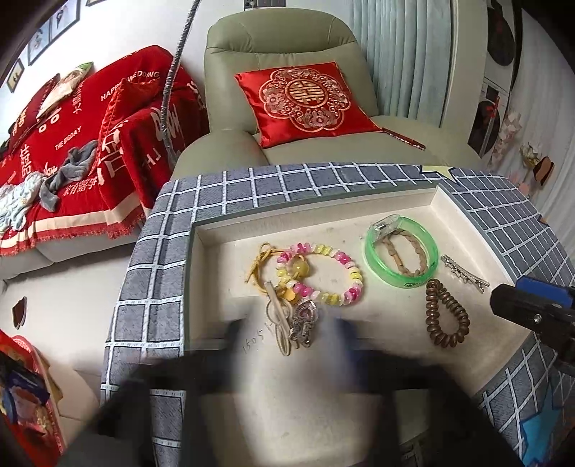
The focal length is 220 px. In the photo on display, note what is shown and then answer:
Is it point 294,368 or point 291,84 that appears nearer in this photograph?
point 294,368

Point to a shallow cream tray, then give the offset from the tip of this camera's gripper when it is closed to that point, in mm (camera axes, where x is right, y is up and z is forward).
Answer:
(204, 251), offset (-82, 29, 73)

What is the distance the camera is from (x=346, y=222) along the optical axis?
0.228 meters

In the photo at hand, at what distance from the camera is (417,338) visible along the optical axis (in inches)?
5.61

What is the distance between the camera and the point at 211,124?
78.7 centimetres

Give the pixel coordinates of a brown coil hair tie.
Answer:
(433, 312)

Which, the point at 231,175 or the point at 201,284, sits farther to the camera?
the point at 231,175

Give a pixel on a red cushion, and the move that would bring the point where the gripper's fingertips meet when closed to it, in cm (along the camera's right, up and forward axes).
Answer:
(306, 96), offset (5.3, 52.5, 47.9)

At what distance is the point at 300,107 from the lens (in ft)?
1.985

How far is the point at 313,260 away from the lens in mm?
197

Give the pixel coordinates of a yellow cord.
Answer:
(259, 262)

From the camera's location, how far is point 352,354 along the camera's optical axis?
0.141 meters

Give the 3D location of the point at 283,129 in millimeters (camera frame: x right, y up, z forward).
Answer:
(-21, 352, 604)

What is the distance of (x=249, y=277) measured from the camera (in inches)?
7.06

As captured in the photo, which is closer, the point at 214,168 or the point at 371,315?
the point at 371,315

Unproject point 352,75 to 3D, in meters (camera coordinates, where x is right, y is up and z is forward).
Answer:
(0.276, 0.760, 0.745)

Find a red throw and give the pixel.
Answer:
(87, 116)

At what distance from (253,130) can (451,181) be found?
72.0 cm

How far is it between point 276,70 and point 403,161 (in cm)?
55.6

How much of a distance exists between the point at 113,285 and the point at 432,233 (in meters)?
1.192

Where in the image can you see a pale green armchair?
(287, 36)

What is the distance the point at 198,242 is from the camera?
0.195 meters

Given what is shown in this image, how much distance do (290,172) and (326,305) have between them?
20.3 cm
